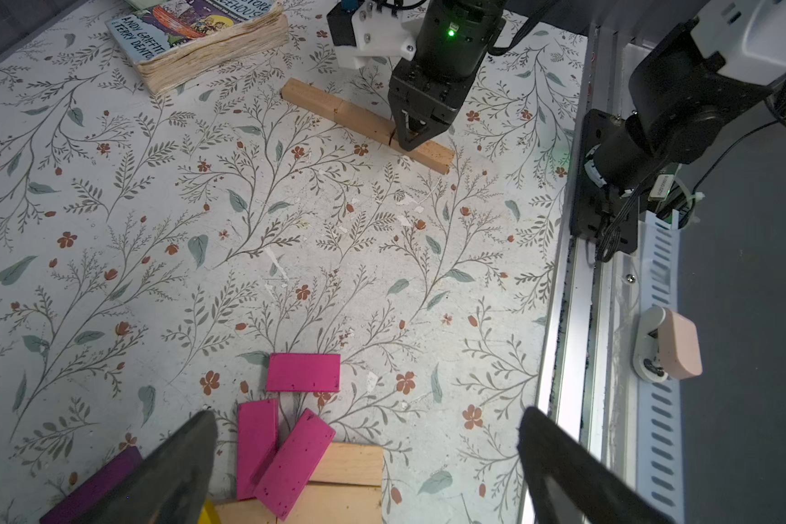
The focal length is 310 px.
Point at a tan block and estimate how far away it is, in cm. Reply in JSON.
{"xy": [352, 464], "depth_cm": 23.2}
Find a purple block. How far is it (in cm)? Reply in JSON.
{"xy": [79, 502], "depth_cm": 21.2}
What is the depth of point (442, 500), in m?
0.24
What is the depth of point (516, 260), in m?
0.33
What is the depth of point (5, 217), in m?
0.30
